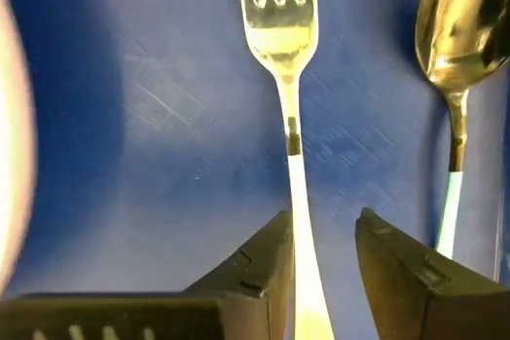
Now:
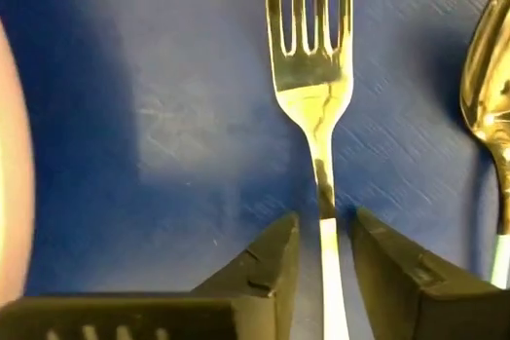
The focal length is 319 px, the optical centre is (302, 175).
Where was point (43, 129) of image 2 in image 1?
[38, 74]
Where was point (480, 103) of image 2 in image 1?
[432, 45]
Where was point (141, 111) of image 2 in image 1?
[125, 58]
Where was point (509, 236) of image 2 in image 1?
[459, 172]
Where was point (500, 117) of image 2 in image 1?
[451, 60]
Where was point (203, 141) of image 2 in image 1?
[183, 86]
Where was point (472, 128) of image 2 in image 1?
[427, 72]
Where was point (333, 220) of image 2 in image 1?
[300, 157]
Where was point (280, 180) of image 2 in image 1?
[253, 122]
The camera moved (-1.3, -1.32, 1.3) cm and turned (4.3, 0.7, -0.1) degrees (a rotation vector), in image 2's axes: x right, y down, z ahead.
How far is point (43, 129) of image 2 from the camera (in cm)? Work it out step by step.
In image 1: (38, 74)
Lens distortion: small
Without the rotation = (38, 74) rotated by (-4.3, -0.7, 0.1) degrees = (37, 98)
Parallax in y = 98 − 129 = -31 px
Pixels from centre = 98 − 175 = -77 px
Depth = (focal length × move down − pixels from centre × move ahead) / parallax = (319 × (-1.32) − (-77) × 1.3) / (-31) = (-421.08 − (-100.1)) / (-31) = -320.98 / (-31) = 10.4 cm
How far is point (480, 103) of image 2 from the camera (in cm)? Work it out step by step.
In image 1: (432, 45)
Lens distortion: small
Without the rotation = (432, 45) rotated by (-4.3, -0.7, 0.1) degrees = (424, 73)
Parallax in x = 424 − 480 = -56 px
Pixels from centre = 424 − 302 = 122 px
Depth = (focal length × move right − pixels from centre × move ahead) / parallax = (319 × (-1.3) − 122 × 1.3) / (-56) = (-414.7 − 158.6) / (-56) = -573.3 / (-56) = 10.2 cm
